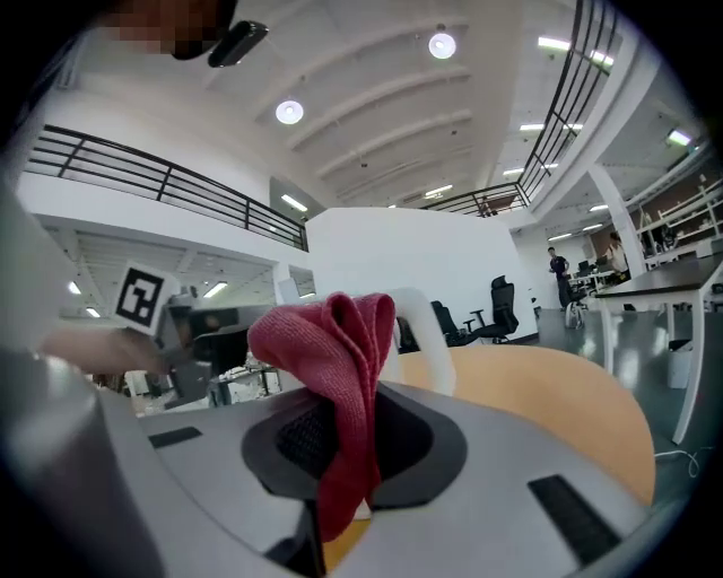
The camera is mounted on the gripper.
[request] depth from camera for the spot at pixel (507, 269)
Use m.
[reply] about 2.317 m
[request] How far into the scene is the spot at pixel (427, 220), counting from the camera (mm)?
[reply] about 2858 mm
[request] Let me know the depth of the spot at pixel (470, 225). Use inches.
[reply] about 101.7 in
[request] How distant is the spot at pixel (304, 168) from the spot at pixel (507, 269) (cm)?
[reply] about 604.0 cm
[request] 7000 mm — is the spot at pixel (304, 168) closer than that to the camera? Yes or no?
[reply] yes
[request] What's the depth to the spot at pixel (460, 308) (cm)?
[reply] about 257.3 cm
